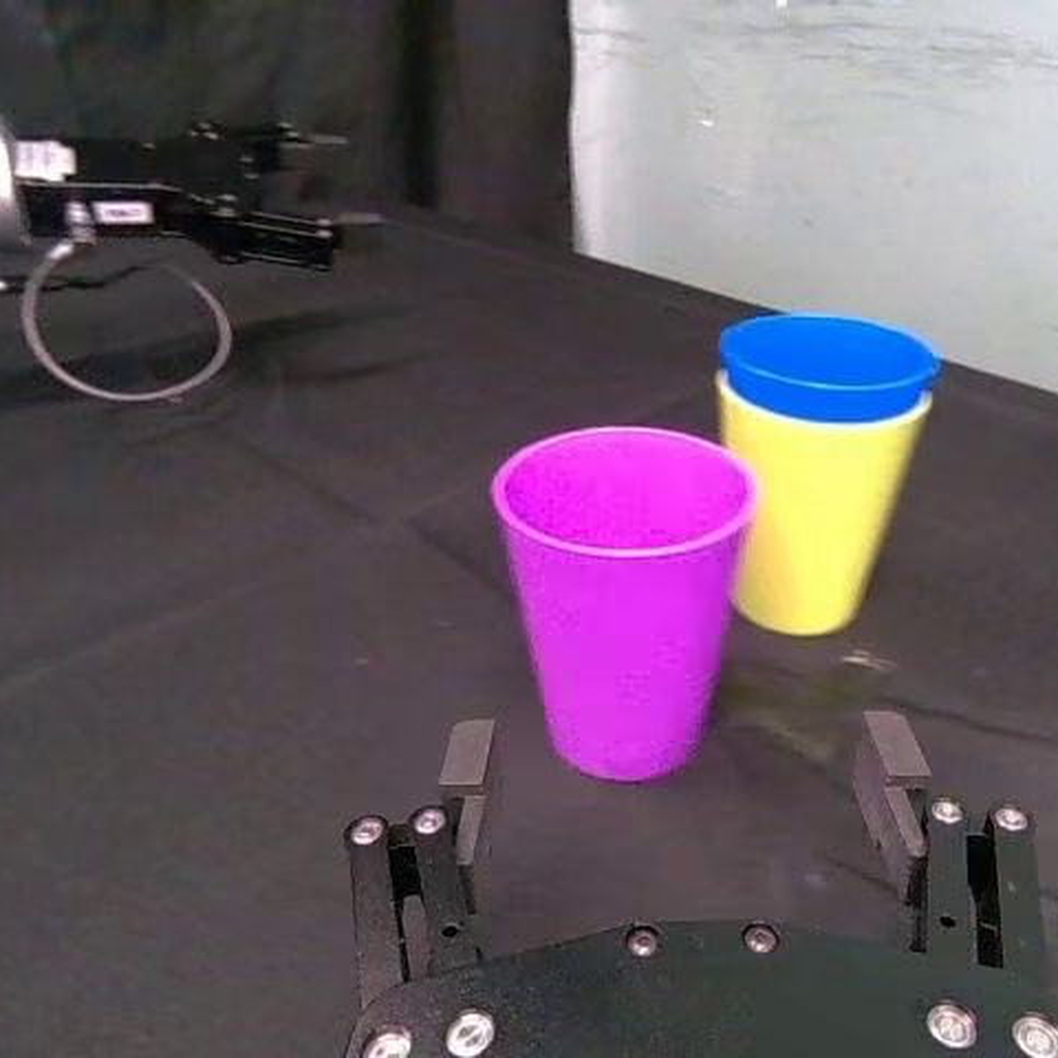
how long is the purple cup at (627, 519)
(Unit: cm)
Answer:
9.4 centimeters
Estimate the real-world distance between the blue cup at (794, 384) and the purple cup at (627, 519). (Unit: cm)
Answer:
6.1 centimeters
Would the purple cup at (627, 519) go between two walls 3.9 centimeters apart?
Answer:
No
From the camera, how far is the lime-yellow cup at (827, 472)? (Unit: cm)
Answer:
24.9 centimeters
